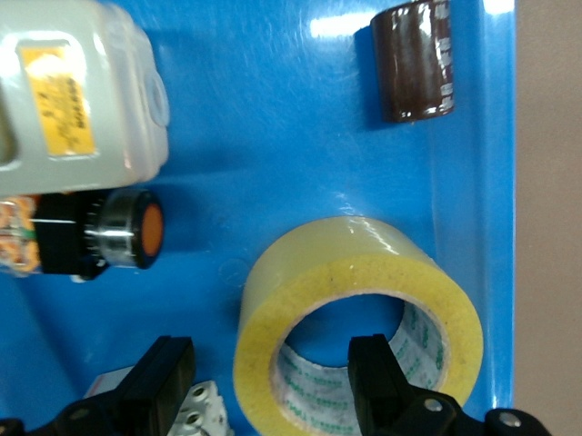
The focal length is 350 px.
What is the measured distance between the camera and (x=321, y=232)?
0.538 feet

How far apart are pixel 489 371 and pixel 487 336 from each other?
0.023 m

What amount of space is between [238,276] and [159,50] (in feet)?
0.365

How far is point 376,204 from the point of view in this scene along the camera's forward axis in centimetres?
17.8

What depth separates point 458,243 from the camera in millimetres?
173

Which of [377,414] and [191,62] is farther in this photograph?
[191,62]

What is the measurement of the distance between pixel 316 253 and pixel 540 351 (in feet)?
0.589

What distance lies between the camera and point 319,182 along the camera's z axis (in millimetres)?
172

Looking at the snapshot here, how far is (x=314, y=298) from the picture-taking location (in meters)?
0.140

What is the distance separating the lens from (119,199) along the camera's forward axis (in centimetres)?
14.3

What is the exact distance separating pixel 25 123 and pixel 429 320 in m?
0.168

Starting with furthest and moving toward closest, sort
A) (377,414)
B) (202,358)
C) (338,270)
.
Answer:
(202,358) > (338,270) > (377,414)

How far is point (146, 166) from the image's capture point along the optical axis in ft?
0.419

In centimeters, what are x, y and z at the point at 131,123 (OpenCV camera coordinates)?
(-5.4, -3.3, 11.6)

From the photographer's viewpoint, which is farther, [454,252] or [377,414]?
[454,252]

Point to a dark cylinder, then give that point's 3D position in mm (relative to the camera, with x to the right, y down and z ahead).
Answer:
(413, 59), at (46, -62, 134)

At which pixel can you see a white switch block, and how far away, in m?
(195, 411), 0.184 m

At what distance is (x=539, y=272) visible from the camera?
20.2cm

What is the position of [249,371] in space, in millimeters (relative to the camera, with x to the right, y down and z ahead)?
(-19, 63, 148)
